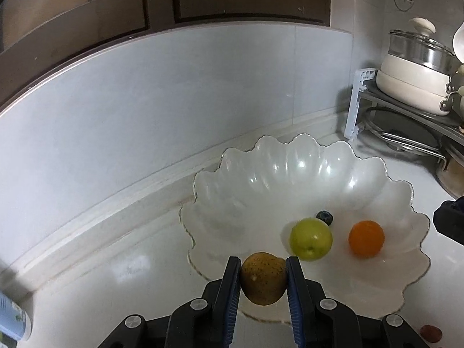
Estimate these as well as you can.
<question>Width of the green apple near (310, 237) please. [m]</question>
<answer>~0.046 m</answer>
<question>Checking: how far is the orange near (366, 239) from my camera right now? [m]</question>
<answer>~0.231 m</answer>
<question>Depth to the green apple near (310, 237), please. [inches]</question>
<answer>~8.8 in</answer>
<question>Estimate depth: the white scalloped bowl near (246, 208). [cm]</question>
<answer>~30.1 cm</answer>
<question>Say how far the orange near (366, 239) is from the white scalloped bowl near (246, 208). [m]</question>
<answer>~0.160 m</answer>
